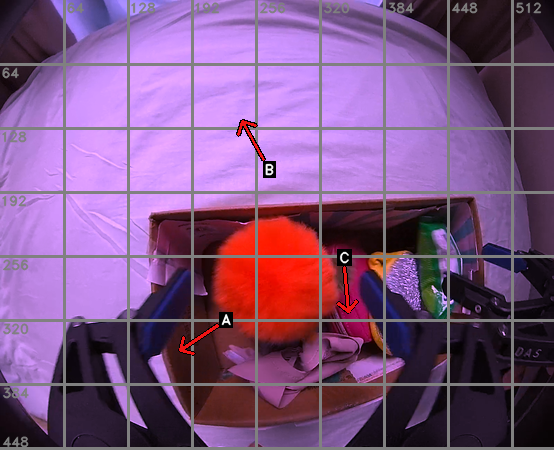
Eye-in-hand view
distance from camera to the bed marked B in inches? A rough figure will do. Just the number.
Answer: 10
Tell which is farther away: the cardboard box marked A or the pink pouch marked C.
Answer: pink pouch
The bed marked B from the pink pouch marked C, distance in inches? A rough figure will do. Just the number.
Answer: 9
